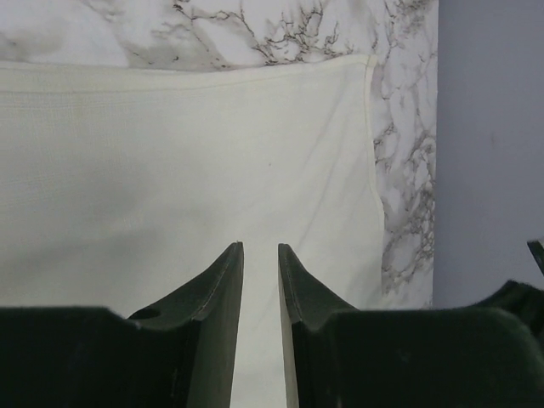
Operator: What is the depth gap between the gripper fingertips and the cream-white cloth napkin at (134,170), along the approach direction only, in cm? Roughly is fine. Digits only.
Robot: 4
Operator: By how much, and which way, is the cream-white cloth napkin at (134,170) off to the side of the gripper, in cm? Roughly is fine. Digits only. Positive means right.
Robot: -6
